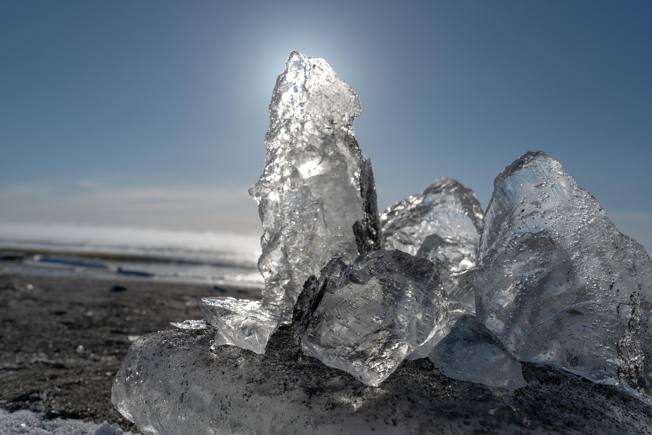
Could you tell me how far apart the spot at pixel [461, 354] and the clear ice crystal @ [304, 197] really are (centimeters)? Roughly is fine. Return JSON. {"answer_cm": 19}
Guess how far the clear ice crystal @ [304, 197] is from the lens. In centimeters, please. Roughly is fine. Return JSON. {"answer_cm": 44}
What distance is the spot at pixel [449, 206] from the camera at (centimeters)? Roughly is fine. Return JSON. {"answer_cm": 56}
Guess how far the spot at pixel [575, 308] is from the lens. In centimeters, please. Roughly is fine. Return JSON. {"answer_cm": 33}
Where along the depth axis is the spot at pixel [503, 325], counting from the camera (centimeters)? Roughly is fine. Return JSON. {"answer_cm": 34}
